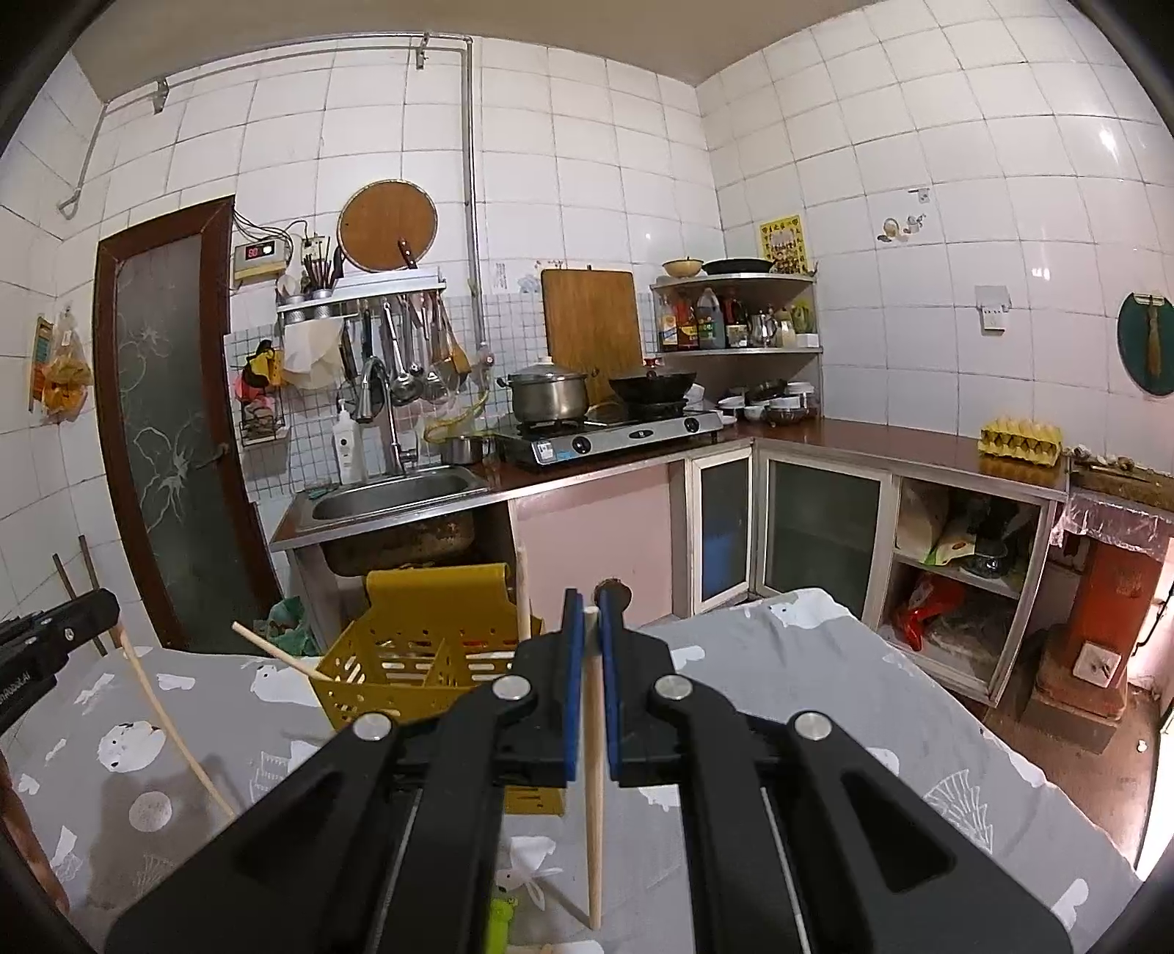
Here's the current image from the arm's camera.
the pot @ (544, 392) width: 0.23 metres.
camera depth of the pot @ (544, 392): 1.32 metres.
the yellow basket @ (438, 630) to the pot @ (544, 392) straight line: 1.09 metres.
